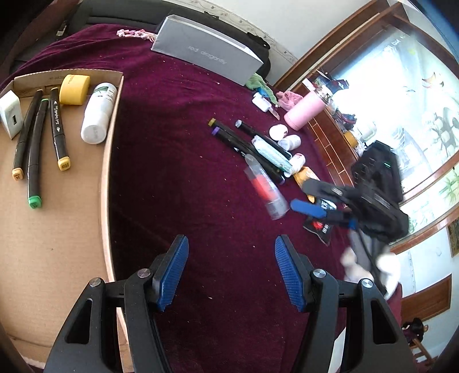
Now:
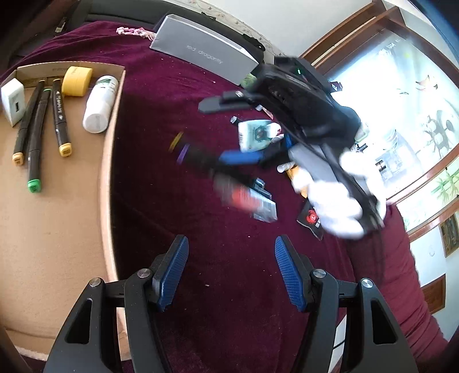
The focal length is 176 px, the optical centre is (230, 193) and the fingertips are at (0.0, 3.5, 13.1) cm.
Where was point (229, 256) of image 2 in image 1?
[232, 266]
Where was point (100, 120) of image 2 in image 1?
[98, 131]
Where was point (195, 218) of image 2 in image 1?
[197, 228]
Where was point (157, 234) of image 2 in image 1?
[158, 247]
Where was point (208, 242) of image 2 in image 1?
[211, 253]
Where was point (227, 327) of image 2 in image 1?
[229, 337]
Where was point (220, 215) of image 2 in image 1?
[223, 225]
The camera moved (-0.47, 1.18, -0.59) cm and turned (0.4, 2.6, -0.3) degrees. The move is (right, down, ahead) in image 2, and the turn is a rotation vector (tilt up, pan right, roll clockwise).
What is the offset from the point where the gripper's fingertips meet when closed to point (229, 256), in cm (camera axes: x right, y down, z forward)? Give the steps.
In image 1: (232, 266)
Lens distortion: too large to triangulate
Depth by eye ≈ 17.9 cm
Right of the camera ≈ -0.2 cm
Down from the camera ≈ 6.6 cm
From the fingertips = (right, down, depth) − fingertips = (-0.2, 6.6, 17.9) − (0.0, 3.5, 13.1) = (-0.2, 3.1, 4.8) cm
Between the fingers? no
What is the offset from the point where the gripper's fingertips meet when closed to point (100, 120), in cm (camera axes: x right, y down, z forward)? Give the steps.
In image 1: (98, 131)
Lens distortion: large, but it mostly cancels out here
Without the rotation = (98, 131) rotated by (-0.4, -2.6, 0.3) degrees = (86, 129)
Parallax in x = 86 − 100 = -14 px
Pixels from centre = 86 − 230 = -144 px
Depth = (focal length × move right − pixels from centre × move ahead) / parallax = (176 × (-0.47) − (-144) × (-0.59)) / (-14) = (-82.72 − 84.96) / (-14) = -167.68 / (-14) = 12.0 cm
Right of the camera ≈ -12.2 cm
Down from the camera ≈ -6.9 cm
From the fingertips = (right, down, depth) − fingertips = (-12.2, -6.9, 12.0) − (0.0, 3.5, 13.1) = (-12.2, -10.4, -1.1) cm
Between the fingers? no
